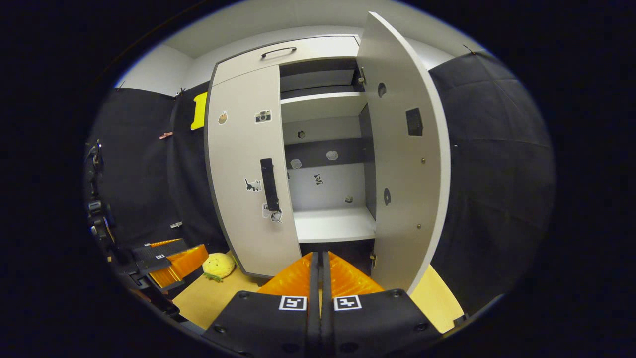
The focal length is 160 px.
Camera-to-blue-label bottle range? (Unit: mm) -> The camera can't see the blue-label bottle from here.
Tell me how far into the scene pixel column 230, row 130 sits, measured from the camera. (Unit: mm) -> Around 336 mm.
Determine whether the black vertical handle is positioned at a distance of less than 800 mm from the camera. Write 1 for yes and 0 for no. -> 1
